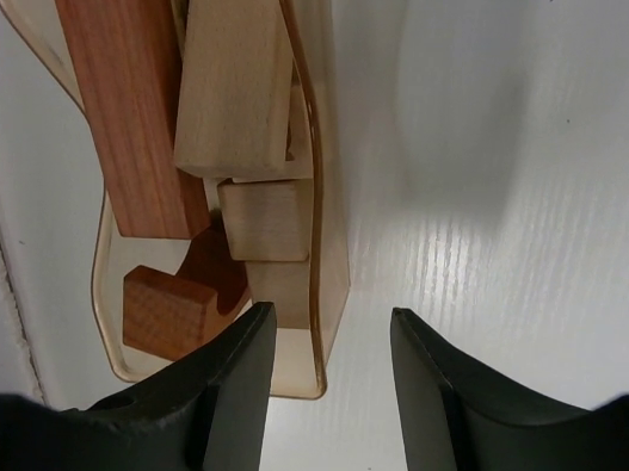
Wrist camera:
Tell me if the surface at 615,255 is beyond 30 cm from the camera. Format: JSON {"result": false}
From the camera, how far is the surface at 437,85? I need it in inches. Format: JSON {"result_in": 6.6}
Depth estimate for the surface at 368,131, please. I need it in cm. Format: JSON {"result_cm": 17.9}
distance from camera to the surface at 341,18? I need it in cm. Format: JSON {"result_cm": 16.7}
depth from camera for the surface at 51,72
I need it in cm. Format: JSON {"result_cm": 14.3}
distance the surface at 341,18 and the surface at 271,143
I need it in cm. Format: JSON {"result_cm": 6.3}
